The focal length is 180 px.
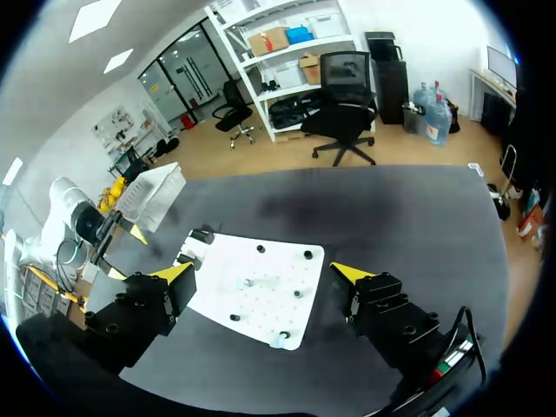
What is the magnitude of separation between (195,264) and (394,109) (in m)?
2.134

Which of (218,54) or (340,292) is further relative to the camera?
(218,54)

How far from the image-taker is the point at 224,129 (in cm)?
208.9

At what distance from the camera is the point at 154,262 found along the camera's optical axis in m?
0.394

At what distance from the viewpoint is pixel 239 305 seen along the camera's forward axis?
9.78 inches

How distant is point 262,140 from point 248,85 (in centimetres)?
75.5

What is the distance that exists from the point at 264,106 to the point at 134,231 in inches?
79.09

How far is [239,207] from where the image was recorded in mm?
405

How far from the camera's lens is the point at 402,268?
0.193m

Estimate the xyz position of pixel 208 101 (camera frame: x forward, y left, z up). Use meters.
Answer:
(3.834, 1.429, 2.467)

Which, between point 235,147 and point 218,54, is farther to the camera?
point 218,54

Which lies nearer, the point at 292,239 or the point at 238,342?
the point at 238,342

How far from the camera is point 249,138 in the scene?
2270 mm

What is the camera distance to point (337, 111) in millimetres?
1278

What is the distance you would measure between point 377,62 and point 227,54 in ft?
9.927

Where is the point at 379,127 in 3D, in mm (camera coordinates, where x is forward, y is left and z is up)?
(1572, -1180, 797)

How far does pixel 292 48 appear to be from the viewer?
1177 mm

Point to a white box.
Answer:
[157,186]
